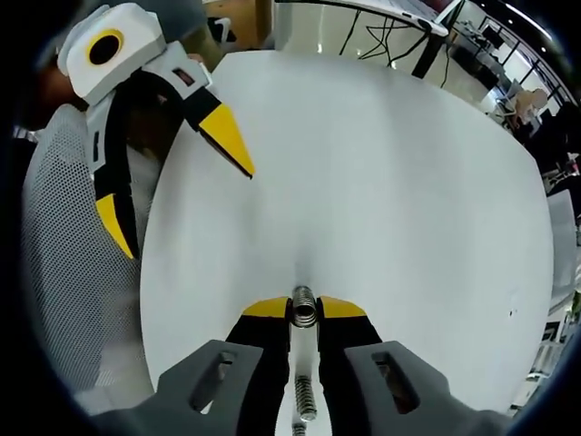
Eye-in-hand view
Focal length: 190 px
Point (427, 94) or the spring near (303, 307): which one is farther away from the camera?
point (427, 94)
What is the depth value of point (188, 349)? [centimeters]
13.7 centimetres
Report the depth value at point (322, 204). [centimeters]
18.7 centimetres
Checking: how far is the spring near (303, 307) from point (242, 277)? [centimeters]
7.9 centimetres
